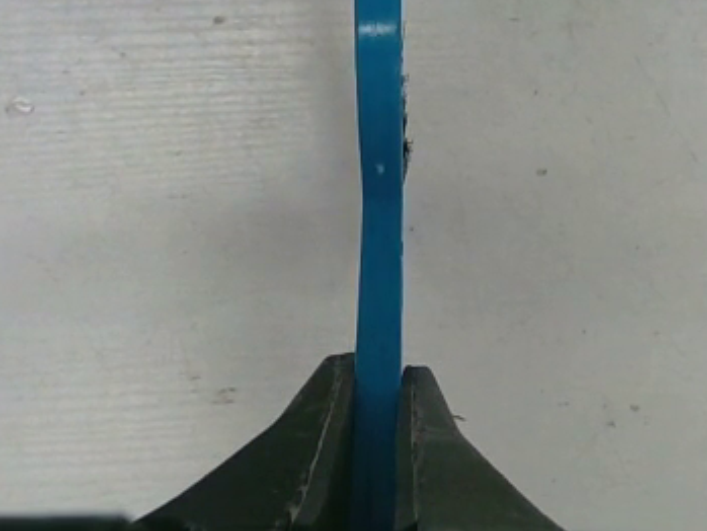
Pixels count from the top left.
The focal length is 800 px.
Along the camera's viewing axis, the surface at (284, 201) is 11.1 inches out.
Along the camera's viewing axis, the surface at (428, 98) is 11.2 inches out.
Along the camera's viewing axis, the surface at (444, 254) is 11.5 inches out.
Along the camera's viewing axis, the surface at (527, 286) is 11.7 inches out.
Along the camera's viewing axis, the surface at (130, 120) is 10.8 inches out.
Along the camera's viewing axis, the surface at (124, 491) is 11.5 inches out.
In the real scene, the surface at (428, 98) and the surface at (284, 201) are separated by 2.5 inches, point to point.
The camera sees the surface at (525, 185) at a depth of 11.5 inches.
